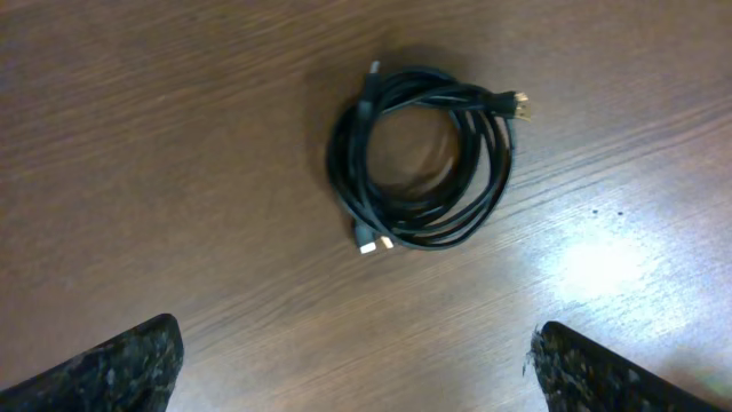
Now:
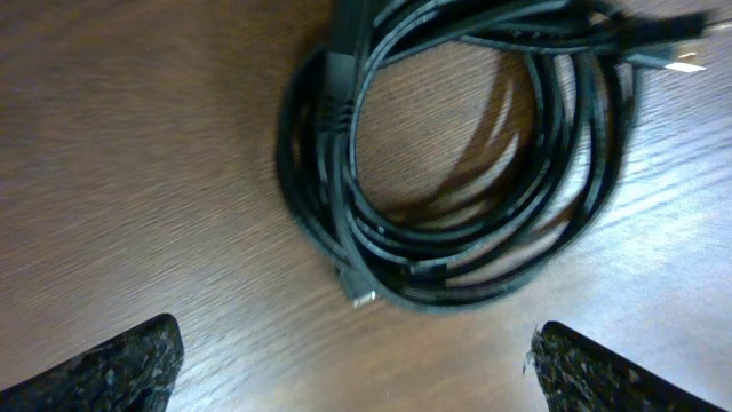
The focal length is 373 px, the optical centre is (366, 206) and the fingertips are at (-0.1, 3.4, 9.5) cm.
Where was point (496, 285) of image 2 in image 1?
[451, 236]
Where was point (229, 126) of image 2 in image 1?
[302, 142]
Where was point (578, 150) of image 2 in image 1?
[483, 160]
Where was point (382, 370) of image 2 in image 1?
[376, 309]
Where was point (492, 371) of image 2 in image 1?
[451, 316]
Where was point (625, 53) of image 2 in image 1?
[490, 109]
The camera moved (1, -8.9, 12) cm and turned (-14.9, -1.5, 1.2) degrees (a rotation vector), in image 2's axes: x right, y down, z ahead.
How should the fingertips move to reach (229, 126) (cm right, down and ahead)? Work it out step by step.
Match in image 1: (302, 142)
Lens distortion: small
Corrected for the turn = (302, 142) rotated by (14.9, 1.5, -1.2) degrees = (305, 37)
Shift in y = 37 - 126 = -89 px
Pixels from centre = 37 - 206 = -169 px
Depth = (focal length · move down - pixels from centre · move ahead) / shift = (373 · (-8.9) - (-169) · 12) / (-89) = (-3319.7 - (-2028)) / (-89) = -1291.7 / (-89) = 14.5 cm
Right of the camera = (x - centre x) · depth / focal length = (229 - 366) · 14.5 / 373 = -5.3 cm
Down from the camera = (y - centre y) · depth / focal length = (126 - 206) · 14.5 / 373 = -3.1 cm
Offset = (right, down, depth) - fingertips = (-5.3, -3.1, 14.5) - (-0.1, 3.4, 9.5) = (-5.2, -6.5, 5.0) cm
Between the fingers? no
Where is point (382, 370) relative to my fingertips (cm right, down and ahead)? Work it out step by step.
Match in image 1: (376, 309)
Lens distortion: small
Corrected for the turn = (376, 309) rotated by (14.9, 1.5, -1.2) degrees = (386, 209)
Shift in y = 209 - 370 = -161 px
Pixels from centre = 209 - 206 = 3 px
Depth = (focal length · move down - pixels from centre · move ahead) / shift = (373 · (-8.9) - 3 · 12) / (-161) = (-3319.7 - 36) / (-161) = -3355.7 / (-161) = 20.8 cm
Right of the camera = (x - centre x) · depth / focal length = (382 - 366) · 20.8 / 373 = 0.9 cm
Down from the camera = (y - centre y) · depth / focal length = (370 - 206) · 20.8 / 373 = 9.1 cm
Offset = (right, down, depth) - fingertips = (0.9, 9.1, 20.8) - (-0.1, 3.4, 9.5) = (1.0, 5.7, 11.3) cm
Between the fingers? no
